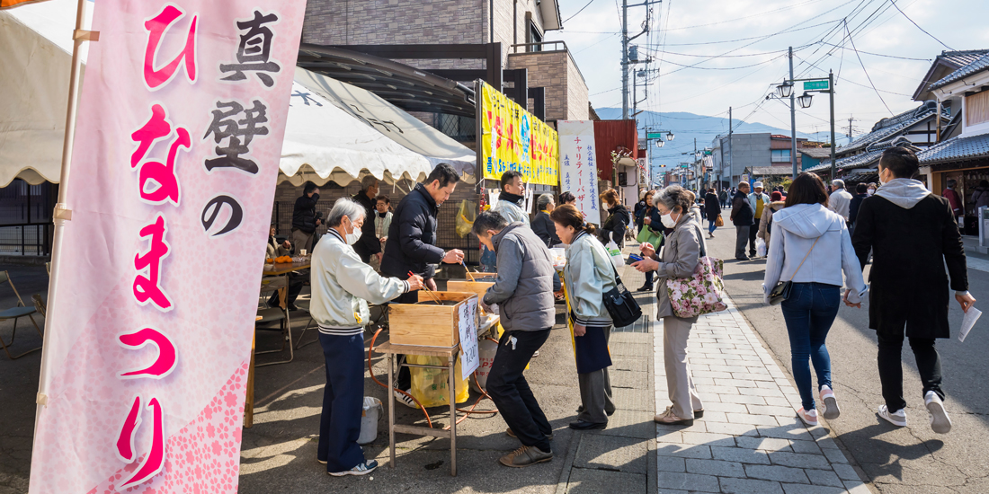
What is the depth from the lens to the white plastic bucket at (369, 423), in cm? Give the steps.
Edge pixels: (373, 397), (366, 443)
Real size across the line of sight ≈ 35.3 cm
Apparent size = sqrt((373 - 366)^2 + (443 - 397)^2) = 47 px
Focal length ≈ 560 px
Distance = focal length * real size / apparent size = 560 * 35.3 / 47 = 420.6 cm
